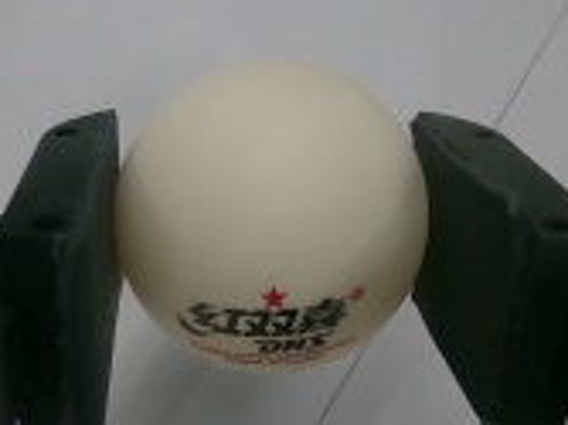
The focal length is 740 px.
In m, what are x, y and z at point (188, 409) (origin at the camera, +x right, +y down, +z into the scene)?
(-0.017, 0.035, 0.130)

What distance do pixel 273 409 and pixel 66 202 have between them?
6.8cm

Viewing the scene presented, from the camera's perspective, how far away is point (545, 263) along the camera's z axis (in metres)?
0.079

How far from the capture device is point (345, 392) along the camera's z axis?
137mm

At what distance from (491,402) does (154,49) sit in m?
0.108

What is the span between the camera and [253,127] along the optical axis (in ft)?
0.296

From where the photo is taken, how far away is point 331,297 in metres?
0.090

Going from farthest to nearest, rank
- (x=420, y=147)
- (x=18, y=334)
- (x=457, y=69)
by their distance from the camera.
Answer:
(x=457, y=69)
(x=420, y=147)
(x=18, y=334)

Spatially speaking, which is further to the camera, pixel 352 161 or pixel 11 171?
pixel 11 171

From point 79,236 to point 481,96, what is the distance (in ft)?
0.389

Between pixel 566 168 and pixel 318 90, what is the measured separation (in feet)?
0.301

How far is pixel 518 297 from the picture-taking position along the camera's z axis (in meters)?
0.081

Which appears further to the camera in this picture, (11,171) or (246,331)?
(11,171)

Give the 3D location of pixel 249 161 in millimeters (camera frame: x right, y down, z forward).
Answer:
(-4, -6, 88)

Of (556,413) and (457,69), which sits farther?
(457,69)

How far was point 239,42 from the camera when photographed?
0.545 feet

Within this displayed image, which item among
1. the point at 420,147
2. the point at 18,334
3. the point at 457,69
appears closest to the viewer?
the point at 18,334

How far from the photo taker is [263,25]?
16.9 cm

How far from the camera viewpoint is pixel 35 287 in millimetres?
75

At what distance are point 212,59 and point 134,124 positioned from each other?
2.4cm

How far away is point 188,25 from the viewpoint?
166 mm

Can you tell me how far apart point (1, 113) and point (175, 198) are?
0.075 m

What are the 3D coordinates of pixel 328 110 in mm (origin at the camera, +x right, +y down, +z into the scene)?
(5, -13, 93)
